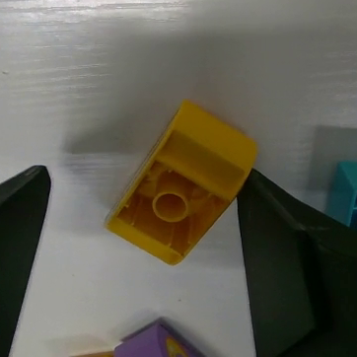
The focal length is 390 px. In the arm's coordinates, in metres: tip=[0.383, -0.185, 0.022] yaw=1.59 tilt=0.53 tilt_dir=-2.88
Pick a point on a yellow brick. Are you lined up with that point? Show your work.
Yellow brick: at (181, 184)
Where the gripper would land: (135, 177)
Offset right in the picture ~ 0.019 m
Offset up in the picture ~ 0.006 m
Picture right, in the arm's axes = (cos(yaw), sin(yaw)) = (cos(1.59), sin(1.59)) = (-0.019, 1.000)
Picture up, in the arm's axes = (-sin(yaw), cos(yaw)) = (-1.000, -0.019)
Move = offset right * picture right + offset up * picture up = 0.019 * (-0.019, 1.000) + 0.006 * (-1.000, -0.019) = (-0.006, 0.019) m
Goal = tip + move = (0.383, -0.185) + (-0.006, 0.019) = (0.377, -0.166) m
Distance to move = sqrt((-0.006)**2 + 0.019**2) = 0.01992 m
Lined up (within 0.02 m)? 0.01992 < 0.02, so yes
